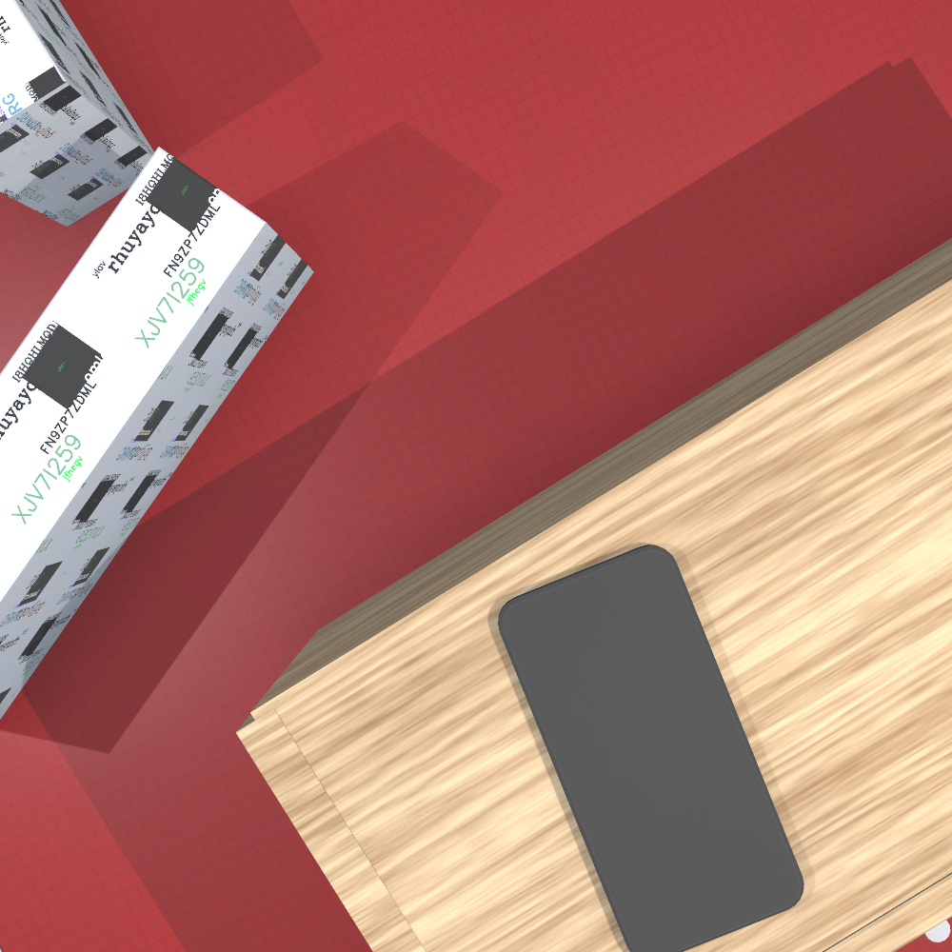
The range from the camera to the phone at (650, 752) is 56.1 cm.
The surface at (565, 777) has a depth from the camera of 56.2 cm.
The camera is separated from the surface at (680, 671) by 56.1 cm.
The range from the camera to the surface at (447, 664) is 56.9 cm.
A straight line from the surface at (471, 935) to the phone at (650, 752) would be 9.9 cm long.
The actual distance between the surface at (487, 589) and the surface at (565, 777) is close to 7.6 cm.
